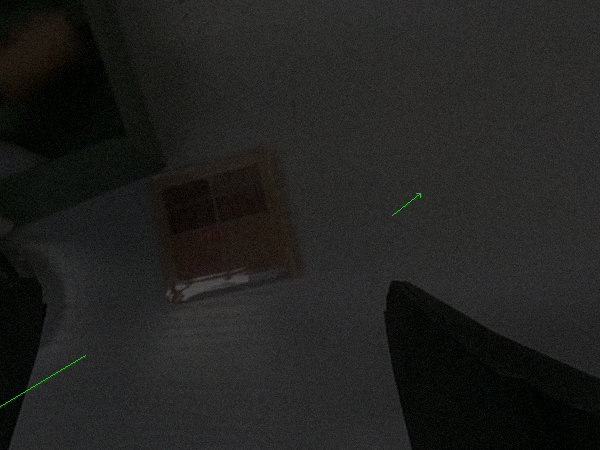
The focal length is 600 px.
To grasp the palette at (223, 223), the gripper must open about 6.8 cm.
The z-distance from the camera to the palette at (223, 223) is 30.8 cm.
